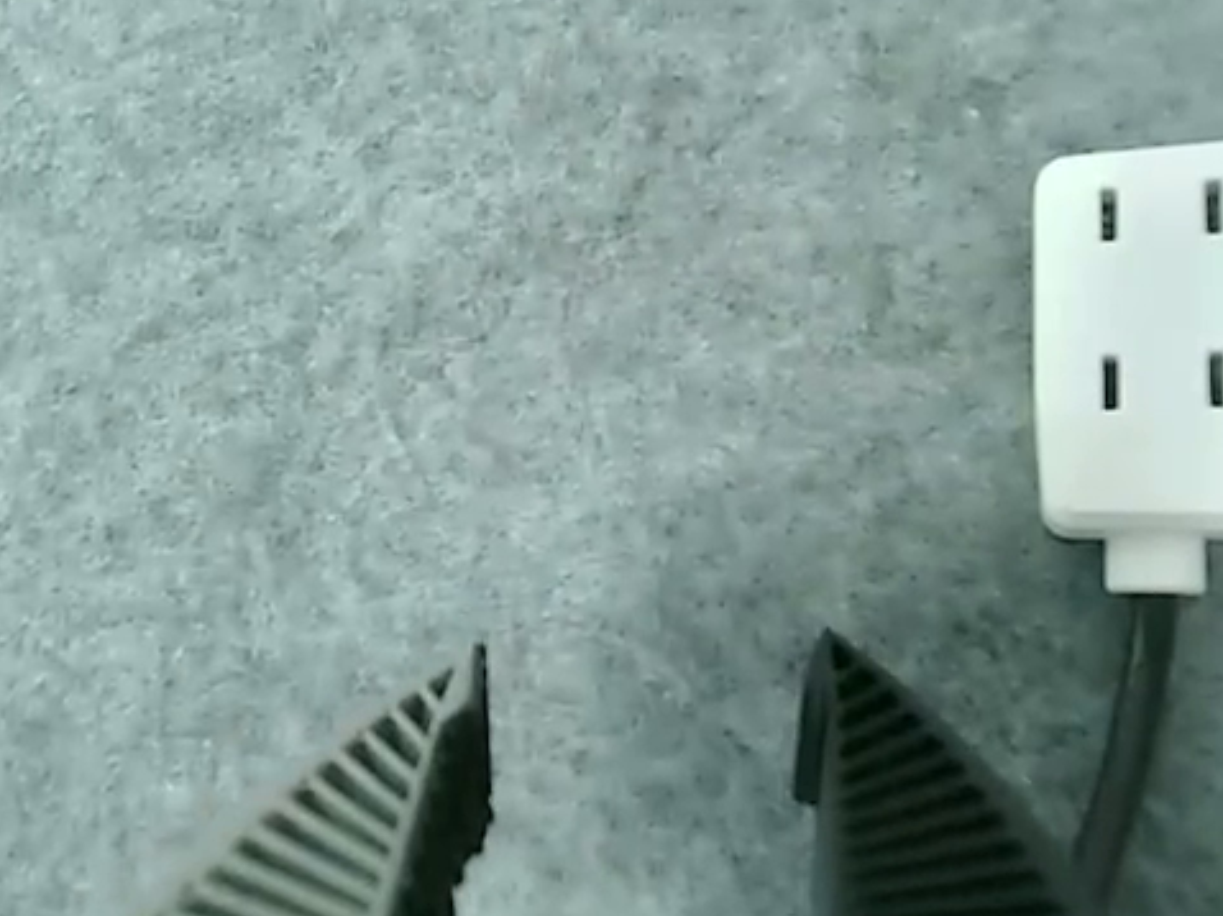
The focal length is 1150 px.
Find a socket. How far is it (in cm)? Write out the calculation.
Position in the image: (1160, 339)
Edges: (1160, 146), (1172, 591)
Span in the image = sqrt((1172 - 1160)**2 + (591 - 146)**2) = 445 px
Physical span ~ 5.6 cm
Distance from the camera = focal length * physical span / span in the image = 1150 * 5.6 / 445 = 14.5 cm
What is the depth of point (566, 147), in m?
0.202
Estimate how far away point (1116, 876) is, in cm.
14.4
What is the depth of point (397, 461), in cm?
19.1
